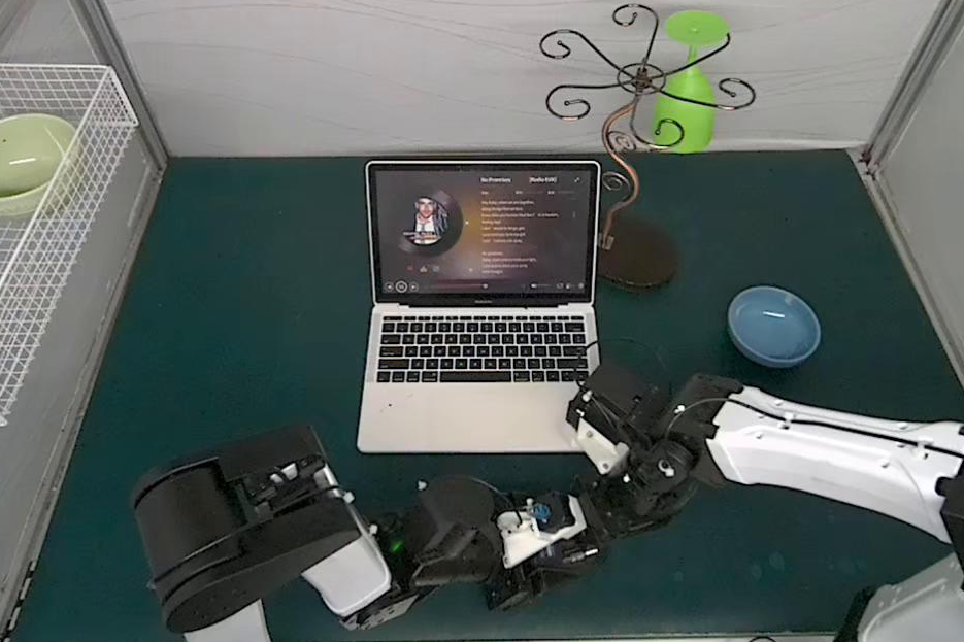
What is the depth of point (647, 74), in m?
0.878
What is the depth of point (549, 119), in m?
0.832
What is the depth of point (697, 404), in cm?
63.4
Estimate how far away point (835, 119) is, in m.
1.230
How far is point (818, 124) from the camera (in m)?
1.236
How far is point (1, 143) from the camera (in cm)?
74.6
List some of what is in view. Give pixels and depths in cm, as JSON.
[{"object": "dark metal cup stand", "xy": [641, 255], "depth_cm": 109.9}, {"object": "green bowl", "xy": [2, 165], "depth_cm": 74.6}, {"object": "green plastic goblet", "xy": [685, 103], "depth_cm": 85.7}]
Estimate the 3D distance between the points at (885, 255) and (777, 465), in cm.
69.7
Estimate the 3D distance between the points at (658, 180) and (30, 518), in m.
0.884
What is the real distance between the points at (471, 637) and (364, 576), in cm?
24.2
